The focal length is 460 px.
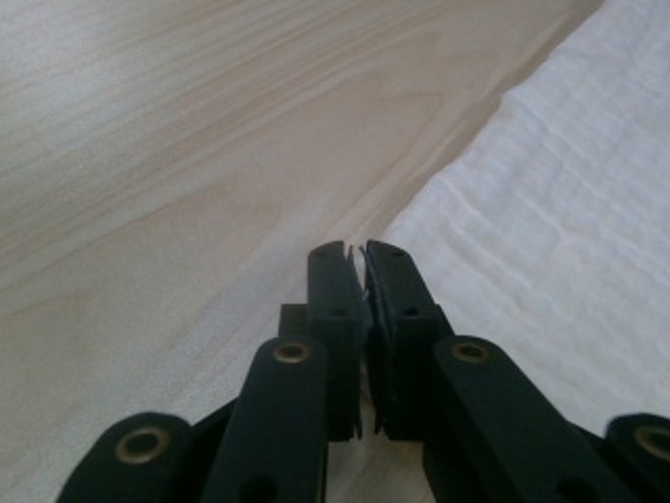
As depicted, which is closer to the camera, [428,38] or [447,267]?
[447,267]

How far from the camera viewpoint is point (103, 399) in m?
0.095

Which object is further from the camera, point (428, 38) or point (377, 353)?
point (428, 38)

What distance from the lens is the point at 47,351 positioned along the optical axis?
9.7 centimetres

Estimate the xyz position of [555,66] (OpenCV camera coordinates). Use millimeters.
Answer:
(90, -76, 189)

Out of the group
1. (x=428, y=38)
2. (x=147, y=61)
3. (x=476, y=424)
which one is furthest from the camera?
(x=428, y=38)

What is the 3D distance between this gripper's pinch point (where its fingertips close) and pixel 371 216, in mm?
27

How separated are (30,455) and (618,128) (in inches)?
8.19

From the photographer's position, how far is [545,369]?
0.120m

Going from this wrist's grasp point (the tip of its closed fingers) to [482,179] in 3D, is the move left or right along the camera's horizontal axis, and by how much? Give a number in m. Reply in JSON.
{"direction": "right", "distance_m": 0.043}

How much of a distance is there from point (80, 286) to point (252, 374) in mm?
64

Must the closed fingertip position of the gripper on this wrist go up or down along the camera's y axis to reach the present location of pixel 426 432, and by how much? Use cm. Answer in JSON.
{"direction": "down", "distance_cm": 2.3}

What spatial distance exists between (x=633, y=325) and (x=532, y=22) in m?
0.142

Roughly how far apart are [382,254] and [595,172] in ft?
0.353

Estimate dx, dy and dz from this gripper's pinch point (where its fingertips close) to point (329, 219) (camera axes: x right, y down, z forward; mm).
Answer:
(-5, -17, 16)

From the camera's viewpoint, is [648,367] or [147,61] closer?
[648,367]

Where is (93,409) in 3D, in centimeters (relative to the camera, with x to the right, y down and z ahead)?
(-5.1, 3.4, 9.4)

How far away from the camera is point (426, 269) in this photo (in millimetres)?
127

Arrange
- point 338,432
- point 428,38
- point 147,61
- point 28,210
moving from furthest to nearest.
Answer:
point 428,38 > point 147,61 > point 28,210 > point 338,432

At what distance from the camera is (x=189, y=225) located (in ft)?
0.392

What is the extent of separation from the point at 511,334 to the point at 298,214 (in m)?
0.066

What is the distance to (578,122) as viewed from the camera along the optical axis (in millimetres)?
173

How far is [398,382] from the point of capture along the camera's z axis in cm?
7.7

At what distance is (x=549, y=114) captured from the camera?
0.172m

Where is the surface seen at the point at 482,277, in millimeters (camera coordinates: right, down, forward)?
(41, 7, 130)

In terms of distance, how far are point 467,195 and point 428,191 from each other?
0.013 meters

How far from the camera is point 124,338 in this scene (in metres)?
0.102
